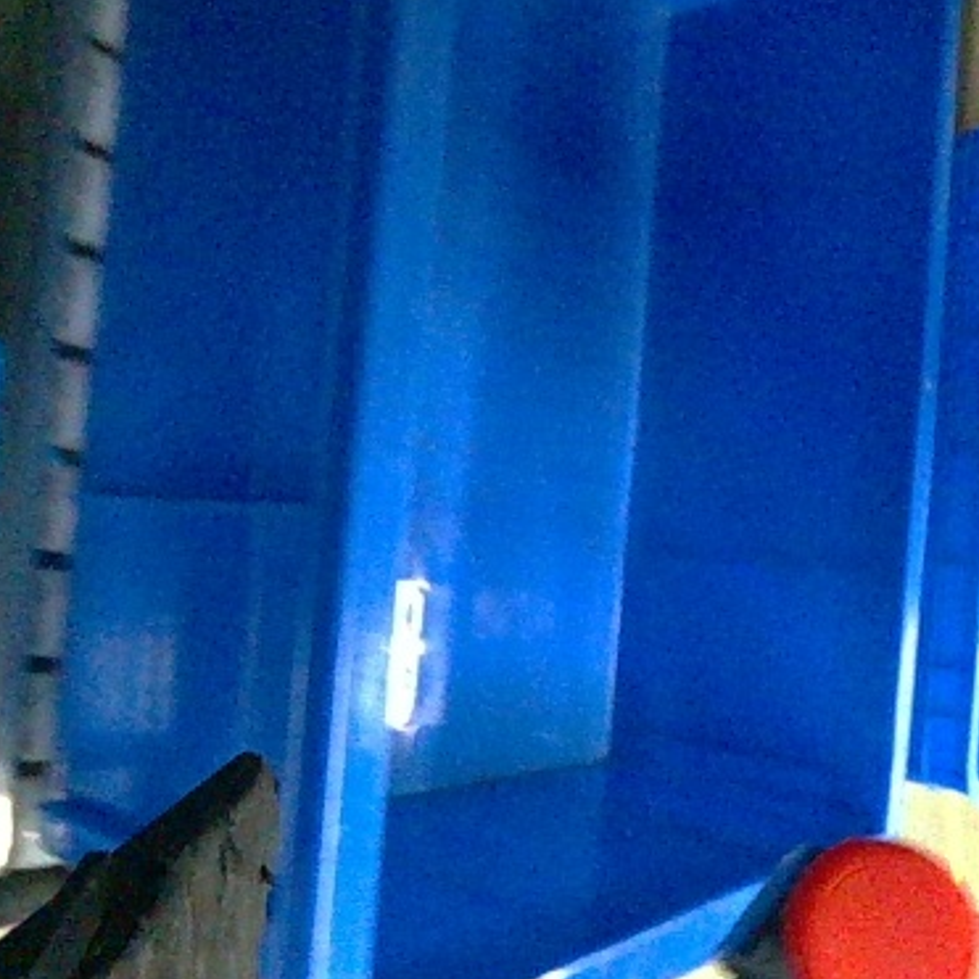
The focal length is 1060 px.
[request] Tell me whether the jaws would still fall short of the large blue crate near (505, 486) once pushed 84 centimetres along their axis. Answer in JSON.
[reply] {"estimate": false}
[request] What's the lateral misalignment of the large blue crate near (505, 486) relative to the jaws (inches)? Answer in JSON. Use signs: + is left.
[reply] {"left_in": 2.0}
